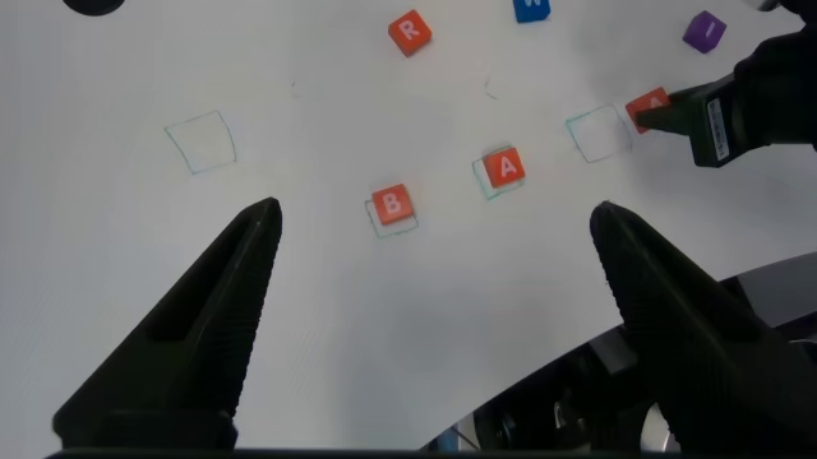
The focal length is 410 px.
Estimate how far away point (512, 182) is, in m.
0.391
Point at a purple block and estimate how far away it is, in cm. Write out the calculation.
Location: (707, 27)
Endpoints: (690, 23), (719, 40)
Size in the image = sqrt((719 - 690)^2 + (40 - 23)^2) = 34 px
True size ≈ 3.4 cm
Depth = focal length * true size / size in the image = 410 * 3.4 / 34 = 41.0 cm
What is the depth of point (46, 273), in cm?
34.9
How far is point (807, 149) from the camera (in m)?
0.445
